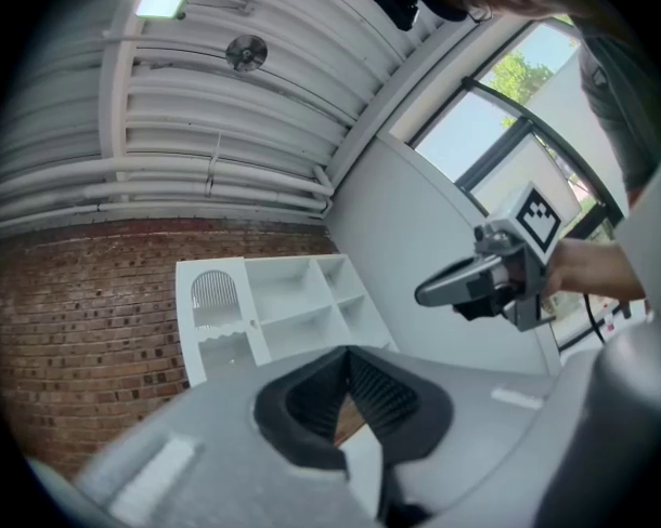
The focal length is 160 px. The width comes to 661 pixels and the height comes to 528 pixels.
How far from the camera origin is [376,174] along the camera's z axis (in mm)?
1277

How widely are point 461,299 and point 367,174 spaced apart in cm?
147.9

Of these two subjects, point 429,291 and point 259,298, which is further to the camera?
point 259,298

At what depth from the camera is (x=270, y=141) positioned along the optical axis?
114.3 centimetres

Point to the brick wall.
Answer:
(73, 317)

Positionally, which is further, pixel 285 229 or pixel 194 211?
pixel 285 229

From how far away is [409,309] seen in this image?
3.640ft

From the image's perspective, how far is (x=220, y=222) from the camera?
116.3 centimetres

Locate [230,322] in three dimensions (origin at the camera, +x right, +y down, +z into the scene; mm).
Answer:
(-401, 234, 577)

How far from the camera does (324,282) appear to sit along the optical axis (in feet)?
3.113

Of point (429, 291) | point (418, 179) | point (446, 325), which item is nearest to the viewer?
point (429, 291)

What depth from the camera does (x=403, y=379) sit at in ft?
0.205

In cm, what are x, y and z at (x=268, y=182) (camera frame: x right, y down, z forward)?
(-45.7, -59.5, 108.3)

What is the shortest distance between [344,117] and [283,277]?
145.9 cm

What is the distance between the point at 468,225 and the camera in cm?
79.5

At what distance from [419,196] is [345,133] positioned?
0.979 metres

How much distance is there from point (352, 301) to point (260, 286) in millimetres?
601

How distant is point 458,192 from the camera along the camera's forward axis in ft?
2.665
